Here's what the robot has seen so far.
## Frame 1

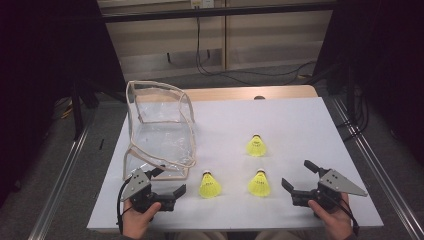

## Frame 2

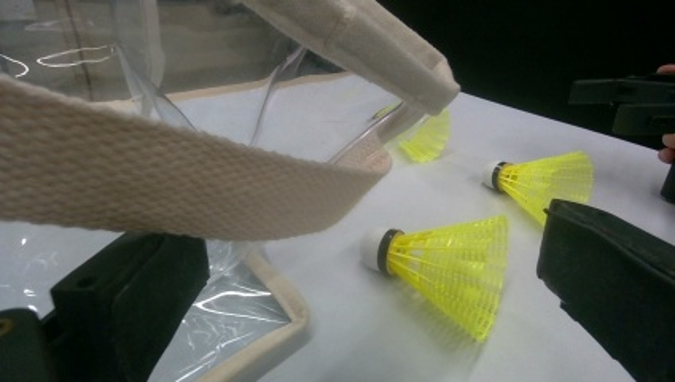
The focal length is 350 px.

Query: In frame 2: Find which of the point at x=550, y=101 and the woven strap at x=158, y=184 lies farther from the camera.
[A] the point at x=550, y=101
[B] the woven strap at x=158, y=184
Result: [A]
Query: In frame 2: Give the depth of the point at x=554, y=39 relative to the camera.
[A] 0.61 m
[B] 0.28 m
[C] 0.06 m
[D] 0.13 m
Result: [A]
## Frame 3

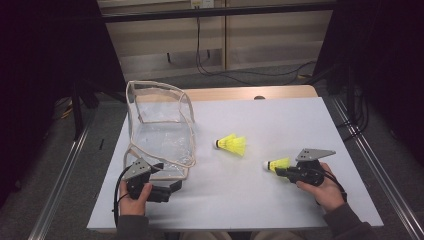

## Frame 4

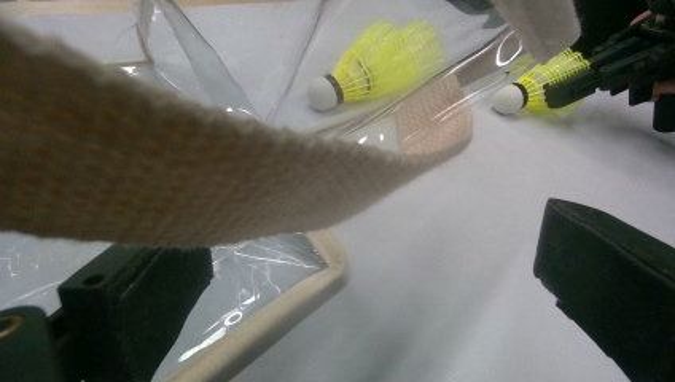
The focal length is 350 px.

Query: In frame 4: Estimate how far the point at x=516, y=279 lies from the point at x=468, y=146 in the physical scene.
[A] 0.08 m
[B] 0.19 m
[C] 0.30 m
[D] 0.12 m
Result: [D]
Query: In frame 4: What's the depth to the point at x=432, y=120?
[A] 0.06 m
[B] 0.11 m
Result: [B]
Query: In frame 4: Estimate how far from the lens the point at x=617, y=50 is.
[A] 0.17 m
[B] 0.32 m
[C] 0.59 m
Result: [B]
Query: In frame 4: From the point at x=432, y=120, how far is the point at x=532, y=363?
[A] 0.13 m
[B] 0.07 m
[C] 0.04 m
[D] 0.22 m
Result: [A]
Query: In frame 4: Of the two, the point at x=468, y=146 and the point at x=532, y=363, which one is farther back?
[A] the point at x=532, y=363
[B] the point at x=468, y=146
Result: [B]
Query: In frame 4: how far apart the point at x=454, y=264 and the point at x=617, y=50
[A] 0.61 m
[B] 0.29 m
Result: [B]
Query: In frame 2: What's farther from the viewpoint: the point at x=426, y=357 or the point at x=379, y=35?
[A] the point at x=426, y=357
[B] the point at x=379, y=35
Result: [A]
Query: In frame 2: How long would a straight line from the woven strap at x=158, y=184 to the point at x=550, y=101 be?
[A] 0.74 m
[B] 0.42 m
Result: [A]
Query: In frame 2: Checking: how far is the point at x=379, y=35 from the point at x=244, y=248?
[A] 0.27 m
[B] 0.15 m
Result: [B]
